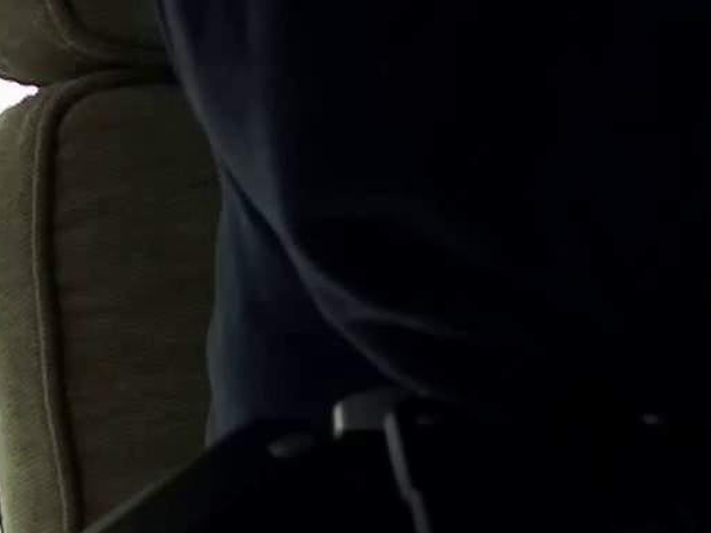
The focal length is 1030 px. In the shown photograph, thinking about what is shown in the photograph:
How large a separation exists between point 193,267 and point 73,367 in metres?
0.069

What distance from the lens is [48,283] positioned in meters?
0.448

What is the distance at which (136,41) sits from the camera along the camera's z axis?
451 millimetres

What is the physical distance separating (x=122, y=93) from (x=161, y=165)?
38 mm

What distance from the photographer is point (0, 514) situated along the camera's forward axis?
511 mm

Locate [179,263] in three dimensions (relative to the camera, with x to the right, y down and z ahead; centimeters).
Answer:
(-8.0, -0.1, 45.8)

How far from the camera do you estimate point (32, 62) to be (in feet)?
1.553

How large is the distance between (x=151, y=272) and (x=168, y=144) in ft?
0.191

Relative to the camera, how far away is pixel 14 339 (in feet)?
1.532

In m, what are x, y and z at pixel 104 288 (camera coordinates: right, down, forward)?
(-0.112, 0.010, 0.451)

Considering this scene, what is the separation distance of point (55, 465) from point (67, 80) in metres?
0.175

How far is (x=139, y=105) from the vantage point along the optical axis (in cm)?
45.8

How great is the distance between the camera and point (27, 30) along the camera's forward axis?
456mm

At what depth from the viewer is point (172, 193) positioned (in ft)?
1.503

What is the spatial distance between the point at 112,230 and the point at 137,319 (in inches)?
1.63

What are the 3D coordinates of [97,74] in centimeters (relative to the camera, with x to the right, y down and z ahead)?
(-11.7, -8.7, 45.7)

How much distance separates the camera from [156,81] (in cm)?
46.9
